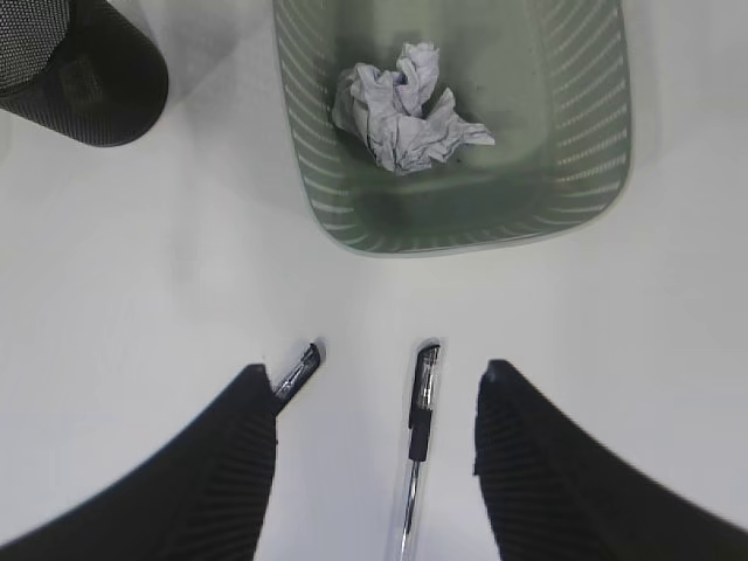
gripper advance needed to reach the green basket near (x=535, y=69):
25.5 cm
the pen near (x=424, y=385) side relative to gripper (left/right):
Right
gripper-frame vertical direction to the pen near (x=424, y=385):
Down
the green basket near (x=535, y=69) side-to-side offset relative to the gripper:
Right 10.3 cm
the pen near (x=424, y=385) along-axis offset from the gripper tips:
17.7 cm
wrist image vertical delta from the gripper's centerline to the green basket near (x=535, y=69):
Up 3.3 cm
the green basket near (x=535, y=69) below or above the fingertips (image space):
Above
